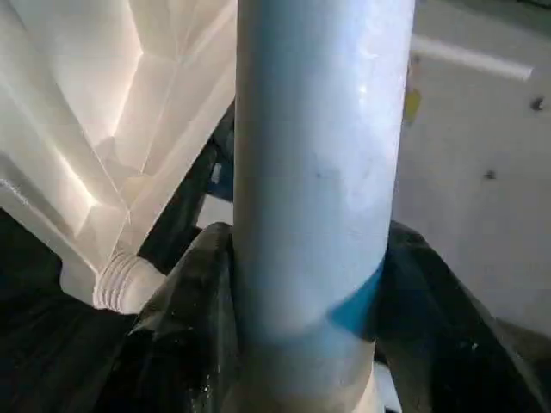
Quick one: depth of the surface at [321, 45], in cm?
6.6

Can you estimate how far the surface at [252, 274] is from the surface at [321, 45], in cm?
5.1

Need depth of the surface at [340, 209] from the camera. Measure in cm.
7.3

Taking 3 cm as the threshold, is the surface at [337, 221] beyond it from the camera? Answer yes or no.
Yes

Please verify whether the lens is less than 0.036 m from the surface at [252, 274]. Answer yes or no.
No

